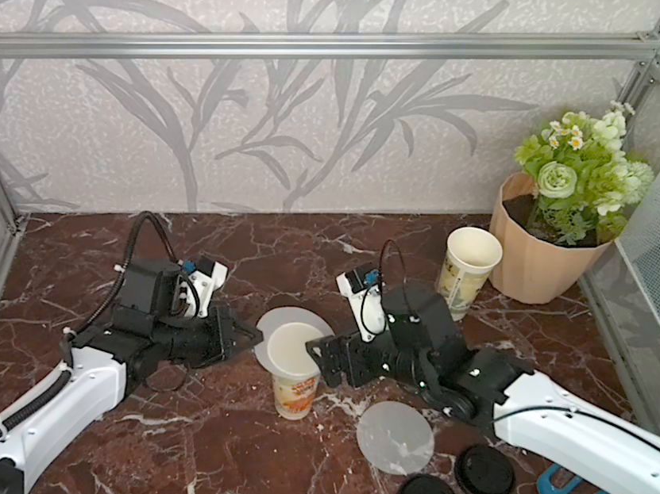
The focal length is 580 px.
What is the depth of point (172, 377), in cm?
99.6
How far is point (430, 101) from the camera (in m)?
1.070
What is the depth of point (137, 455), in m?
0.906
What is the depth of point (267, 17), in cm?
95.4
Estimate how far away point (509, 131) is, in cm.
112.5
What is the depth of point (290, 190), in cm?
123.6
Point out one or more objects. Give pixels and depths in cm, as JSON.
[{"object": "pink flower pot", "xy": [526, 266], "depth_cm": 99.3}, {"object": "green white artificial flowers", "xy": [586, 180], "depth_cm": 87.9}]
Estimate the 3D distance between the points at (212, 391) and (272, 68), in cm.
56.4
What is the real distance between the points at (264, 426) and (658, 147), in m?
0.821
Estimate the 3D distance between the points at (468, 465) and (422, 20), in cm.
70.9
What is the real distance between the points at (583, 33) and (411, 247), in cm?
47.0
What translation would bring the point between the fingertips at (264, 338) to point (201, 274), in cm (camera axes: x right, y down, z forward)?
-8.5, -9.0, -3.7
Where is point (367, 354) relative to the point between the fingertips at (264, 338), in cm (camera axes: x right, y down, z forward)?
12.7, 0.7, -10.9
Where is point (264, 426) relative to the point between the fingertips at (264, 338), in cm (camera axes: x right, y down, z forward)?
0.1, 15.6, 11.1
